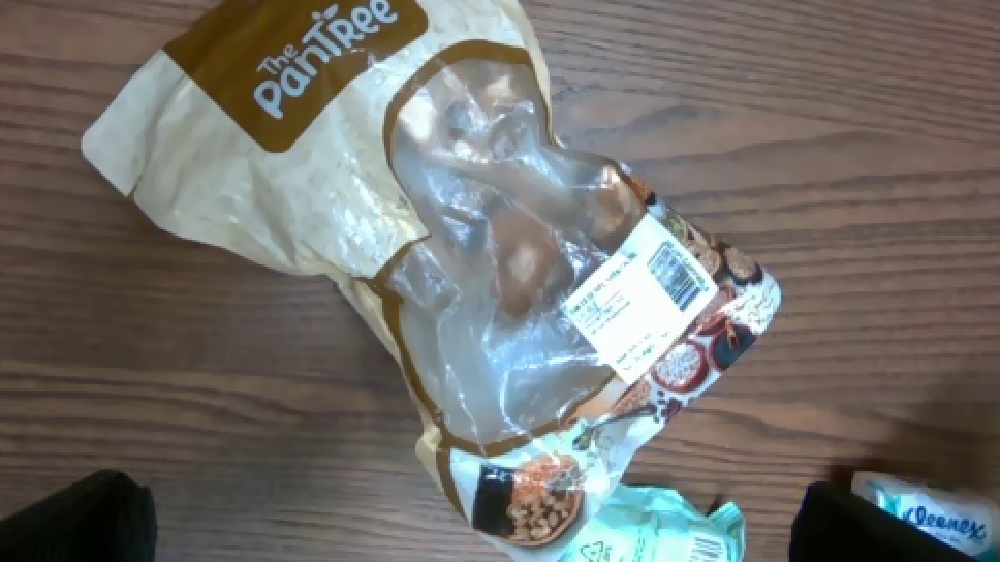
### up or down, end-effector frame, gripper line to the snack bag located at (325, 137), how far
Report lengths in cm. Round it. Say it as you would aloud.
Up two centimetres.

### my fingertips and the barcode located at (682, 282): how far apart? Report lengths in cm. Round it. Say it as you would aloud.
Sixteen centimetres.

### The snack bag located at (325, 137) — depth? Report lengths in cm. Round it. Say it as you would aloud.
Twenty centimetres.

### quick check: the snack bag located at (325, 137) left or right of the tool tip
Left.

